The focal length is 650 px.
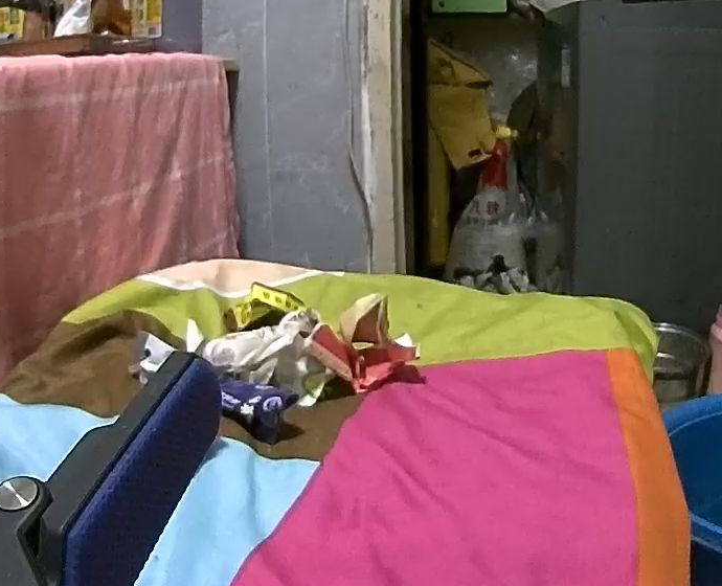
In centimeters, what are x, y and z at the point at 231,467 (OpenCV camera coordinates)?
(-7.4, 9.9, 35.0)

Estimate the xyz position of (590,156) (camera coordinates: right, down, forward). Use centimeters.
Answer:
(47.6, -27.9, 125.5)

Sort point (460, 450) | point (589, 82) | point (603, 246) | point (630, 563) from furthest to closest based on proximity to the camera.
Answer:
point (603, 246)
point (589, 82)
point (460, 450)
point (630, 563)

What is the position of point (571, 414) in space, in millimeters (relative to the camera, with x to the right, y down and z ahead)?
(130, 81, 389)

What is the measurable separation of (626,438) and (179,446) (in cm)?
32.1

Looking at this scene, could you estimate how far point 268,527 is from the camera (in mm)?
307

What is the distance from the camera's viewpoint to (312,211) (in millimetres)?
1030

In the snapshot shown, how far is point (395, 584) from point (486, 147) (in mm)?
1740

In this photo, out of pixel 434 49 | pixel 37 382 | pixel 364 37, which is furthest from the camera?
pixel 434 49

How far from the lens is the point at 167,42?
815 millimetres

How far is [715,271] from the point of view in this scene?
1.294 metres

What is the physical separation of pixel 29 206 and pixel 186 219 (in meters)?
0.294

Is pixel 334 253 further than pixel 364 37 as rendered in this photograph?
Yes

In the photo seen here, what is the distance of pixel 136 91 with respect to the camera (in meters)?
0.667

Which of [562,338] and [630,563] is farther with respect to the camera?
[562,338]

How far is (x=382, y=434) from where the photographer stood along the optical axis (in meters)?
0.391

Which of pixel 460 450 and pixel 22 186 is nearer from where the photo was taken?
pixel 460 450

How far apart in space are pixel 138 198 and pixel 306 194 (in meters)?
0.373

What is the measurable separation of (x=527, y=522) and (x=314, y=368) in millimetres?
188

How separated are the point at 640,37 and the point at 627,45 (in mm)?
36

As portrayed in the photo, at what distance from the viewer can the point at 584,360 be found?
443 mm

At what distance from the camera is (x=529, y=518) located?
307 millimetres

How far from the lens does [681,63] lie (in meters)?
1.163
